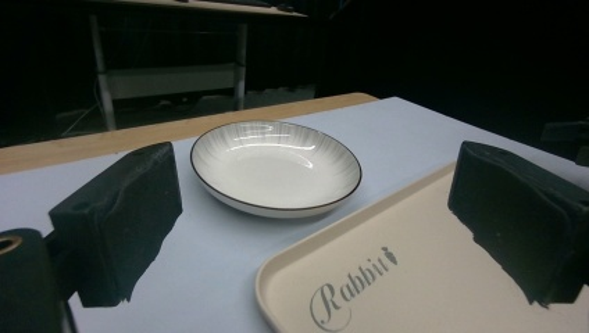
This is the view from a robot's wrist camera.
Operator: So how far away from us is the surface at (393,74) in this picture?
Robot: ~110.7 centimetres
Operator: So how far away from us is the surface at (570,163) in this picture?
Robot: ~49.2 centimetres
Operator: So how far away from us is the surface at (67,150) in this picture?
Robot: ~37.1 centimetres
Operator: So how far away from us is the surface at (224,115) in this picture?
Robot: ~53.3 centimetres
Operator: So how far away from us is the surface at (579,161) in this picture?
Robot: ~35.1 centimetres
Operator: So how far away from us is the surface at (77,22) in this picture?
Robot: ~135.8 centimetres
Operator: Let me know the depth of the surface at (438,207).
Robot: ~33.5 centimetres
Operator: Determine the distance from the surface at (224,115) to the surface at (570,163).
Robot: ~58.6 centimetres
